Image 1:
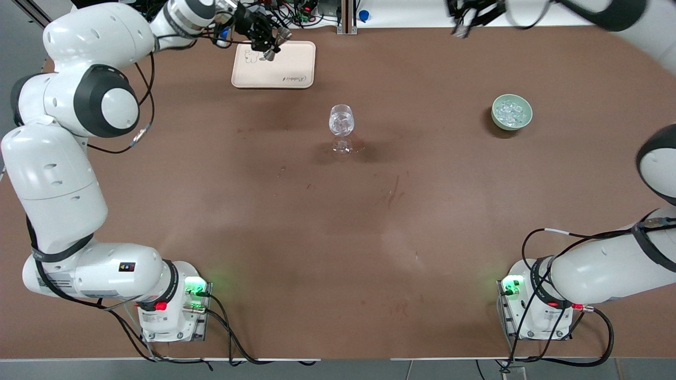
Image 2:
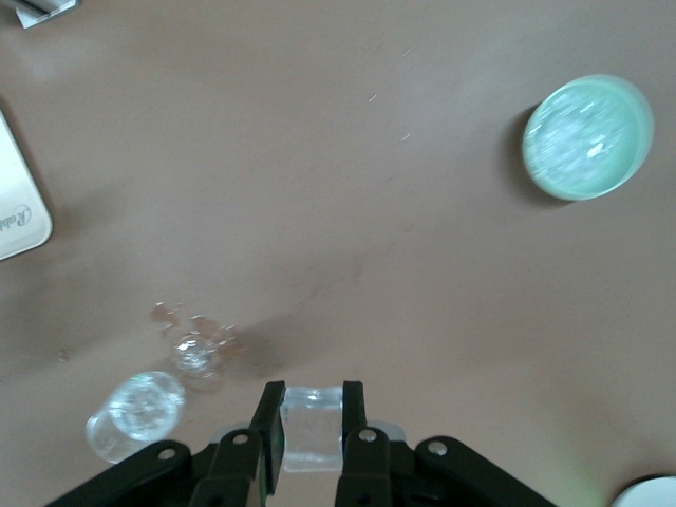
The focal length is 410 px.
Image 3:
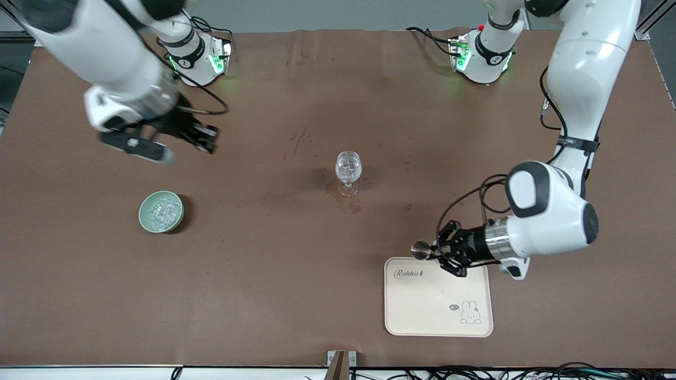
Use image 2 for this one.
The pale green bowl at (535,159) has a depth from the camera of 0.498m.
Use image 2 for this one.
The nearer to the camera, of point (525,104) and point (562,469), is point (525,104).
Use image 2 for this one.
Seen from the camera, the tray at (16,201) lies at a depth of 0.581m.
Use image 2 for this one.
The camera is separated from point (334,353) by 0.593m.
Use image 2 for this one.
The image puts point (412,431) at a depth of 0.607m.
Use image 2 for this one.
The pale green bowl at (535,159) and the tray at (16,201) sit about 0.710m from each other.
